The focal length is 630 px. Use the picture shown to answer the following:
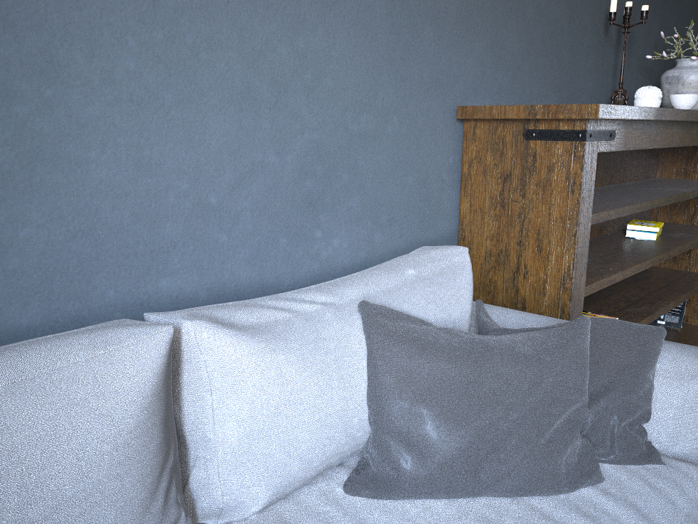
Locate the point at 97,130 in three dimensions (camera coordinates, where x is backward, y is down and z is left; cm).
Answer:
(-119, -25, 47)

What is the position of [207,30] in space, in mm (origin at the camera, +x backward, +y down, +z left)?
(-1322, -484, 296)

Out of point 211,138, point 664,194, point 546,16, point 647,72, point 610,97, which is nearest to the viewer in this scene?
point 211,138

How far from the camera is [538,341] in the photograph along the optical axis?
51.8 inches

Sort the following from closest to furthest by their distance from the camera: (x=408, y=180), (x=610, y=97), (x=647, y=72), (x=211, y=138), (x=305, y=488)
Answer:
(x=305, y=488) → (x=211, y=138) → (x=408, y=180) → (x=610, y=97) → (x=647, y=72)

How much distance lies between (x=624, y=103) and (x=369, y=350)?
1935 mm

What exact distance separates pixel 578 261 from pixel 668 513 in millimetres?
803

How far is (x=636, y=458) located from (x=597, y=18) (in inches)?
78.6

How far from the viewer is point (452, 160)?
204cm

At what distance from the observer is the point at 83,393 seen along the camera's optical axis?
0.89 m

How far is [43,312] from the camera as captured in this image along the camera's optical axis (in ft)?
3.81

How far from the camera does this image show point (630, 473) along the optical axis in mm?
1293

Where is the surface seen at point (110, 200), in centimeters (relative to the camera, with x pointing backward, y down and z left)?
(-122, -12, 46)

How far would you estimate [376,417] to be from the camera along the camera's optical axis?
1.18 m

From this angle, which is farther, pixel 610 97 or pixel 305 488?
pixel 610 97

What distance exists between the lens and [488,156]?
1975 millimetres

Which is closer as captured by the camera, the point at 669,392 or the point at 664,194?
the point at 669,392

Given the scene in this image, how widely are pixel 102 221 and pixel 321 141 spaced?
0.61m

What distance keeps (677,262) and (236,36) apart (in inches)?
111

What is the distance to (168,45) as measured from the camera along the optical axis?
1263 millimetres

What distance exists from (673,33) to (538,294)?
7.27ft

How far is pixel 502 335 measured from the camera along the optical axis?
1.42m

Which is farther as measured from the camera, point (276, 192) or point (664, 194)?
point (664, 194)
